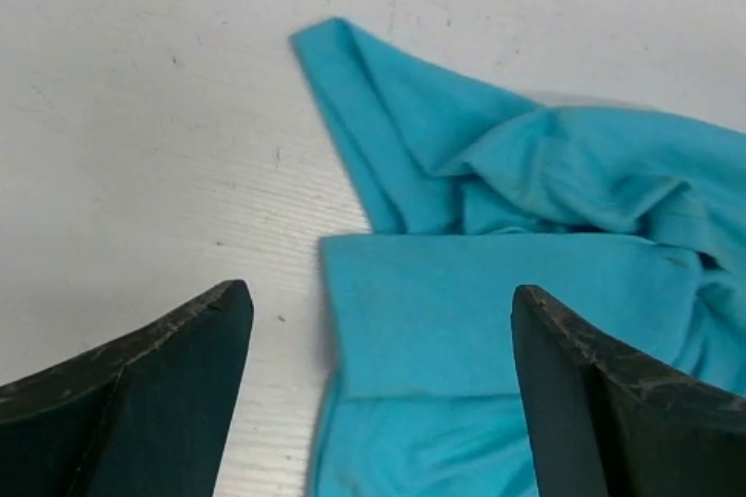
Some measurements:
1. how far do the fingers have to go forward to get to the teal cloth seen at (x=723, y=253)
Measure in inches. Round it. Just the number.
5
